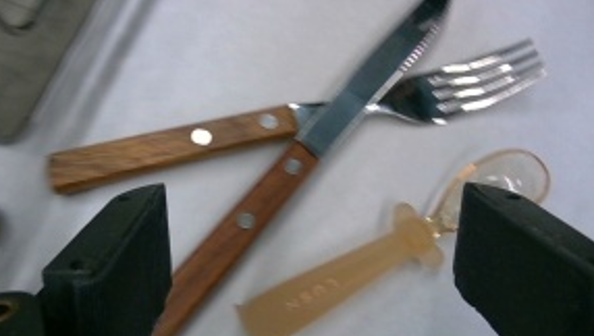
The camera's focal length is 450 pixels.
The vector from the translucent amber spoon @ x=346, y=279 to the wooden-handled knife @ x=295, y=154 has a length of 5 cm.
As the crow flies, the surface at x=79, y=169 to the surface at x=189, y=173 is 4 cm.
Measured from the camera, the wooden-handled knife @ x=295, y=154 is 17 cm away.
